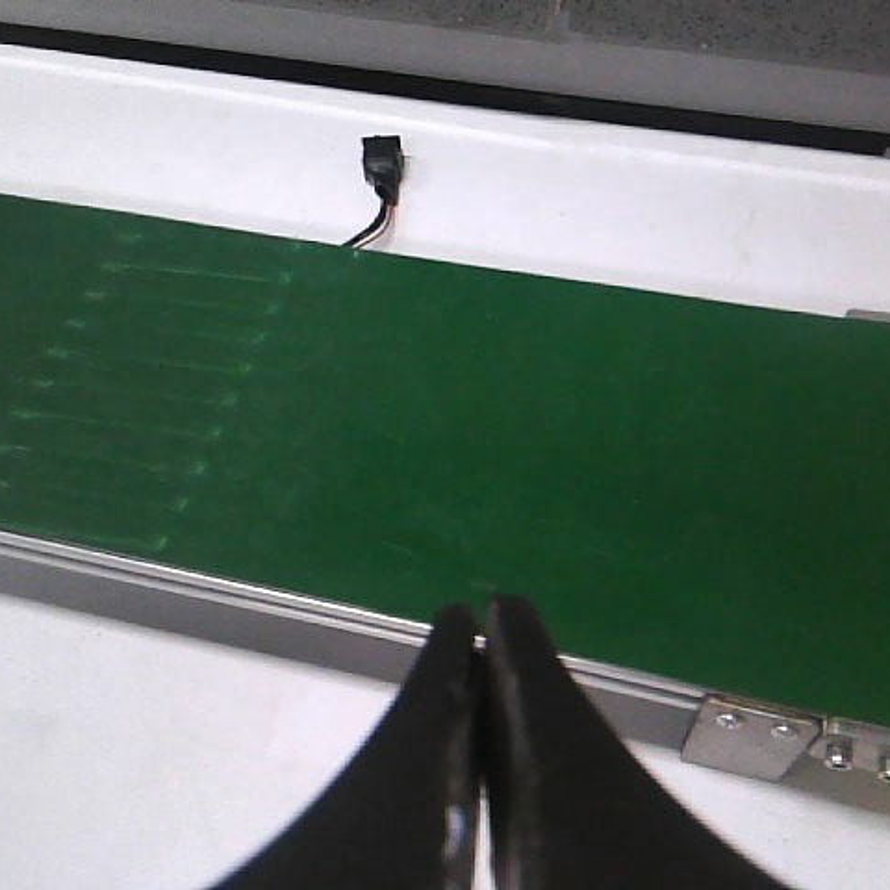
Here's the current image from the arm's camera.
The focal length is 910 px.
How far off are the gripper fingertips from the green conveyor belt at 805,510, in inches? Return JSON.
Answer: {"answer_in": 8.1}
